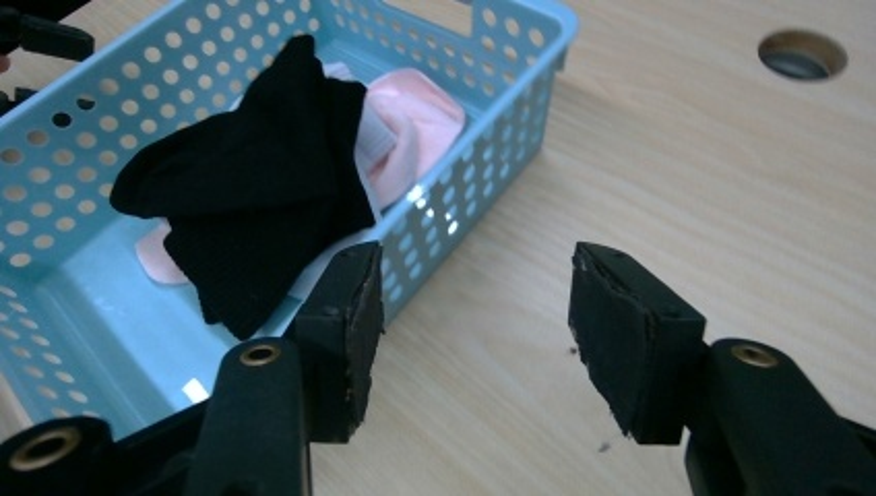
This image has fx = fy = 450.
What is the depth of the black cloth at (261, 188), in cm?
23.8
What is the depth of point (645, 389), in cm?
7.0
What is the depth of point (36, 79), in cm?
37.8
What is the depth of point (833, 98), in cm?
26.8
